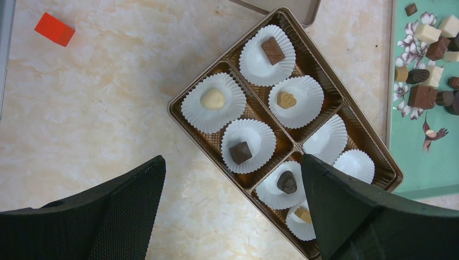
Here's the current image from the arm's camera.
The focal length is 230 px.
**Question:** By how much, and which way, is the red block at (54, 30) off to the side of the gripper?
A: right by 0.210 meters
B: left by 0.210 meters
**Answer:** B: left by 0.210 meters

**Question:** How far does the camera sit from the red block at (54, 30)?
A: 0.128 meters
B: 1.218 meters
C: 0.272 meters
D: 0.575 meters
**Answer:** C: 0.272 meters

